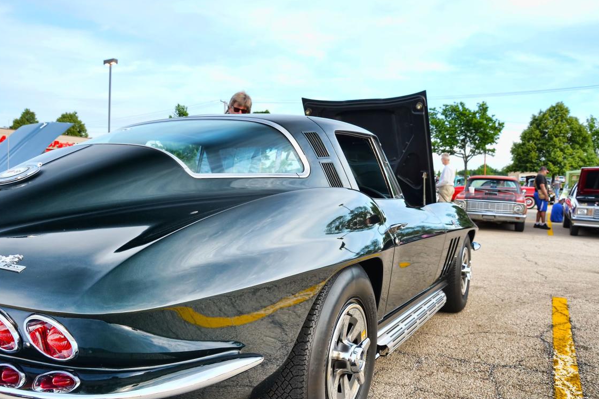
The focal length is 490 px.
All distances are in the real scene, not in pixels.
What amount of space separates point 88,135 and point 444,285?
78401mm

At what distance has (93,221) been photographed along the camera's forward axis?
5.37 ft

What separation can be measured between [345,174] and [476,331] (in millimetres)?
2103

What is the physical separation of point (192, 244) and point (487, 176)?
13466 millimetres

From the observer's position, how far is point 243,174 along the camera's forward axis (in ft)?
6.62

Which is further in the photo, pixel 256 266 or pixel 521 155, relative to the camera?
pixel 521 155

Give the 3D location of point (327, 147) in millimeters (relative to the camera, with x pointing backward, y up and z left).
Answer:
(-2436, 256, -139)

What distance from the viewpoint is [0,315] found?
1407 millimetres

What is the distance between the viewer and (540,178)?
13194 millimetres

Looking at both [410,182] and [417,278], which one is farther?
[410,182]

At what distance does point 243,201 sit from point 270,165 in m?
0.40

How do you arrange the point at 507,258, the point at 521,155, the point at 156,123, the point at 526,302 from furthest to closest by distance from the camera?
1. the point at 521,155
2. the point at 507,258
3. the point at 526,302
4. the point at 156,123

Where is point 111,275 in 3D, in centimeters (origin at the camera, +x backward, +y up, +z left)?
(-140, -21, 54)

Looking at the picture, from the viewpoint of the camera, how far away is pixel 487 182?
1391 centimetres

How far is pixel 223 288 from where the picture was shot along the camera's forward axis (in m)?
1.49

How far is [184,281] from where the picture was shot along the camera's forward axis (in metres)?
1.45

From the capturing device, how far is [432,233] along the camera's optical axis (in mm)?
3284

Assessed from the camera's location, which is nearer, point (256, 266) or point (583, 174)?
point (256, 266)

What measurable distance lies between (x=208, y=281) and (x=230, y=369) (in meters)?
0.27

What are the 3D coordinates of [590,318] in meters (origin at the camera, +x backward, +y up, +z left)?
(-4.18, -1.01, -2.47)

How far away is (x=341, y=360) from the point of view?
201 centimetres

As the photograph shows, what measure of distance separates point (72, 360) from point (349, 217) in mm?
1217

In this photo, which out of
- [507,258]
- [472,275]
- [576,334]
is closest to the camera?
[576,334]
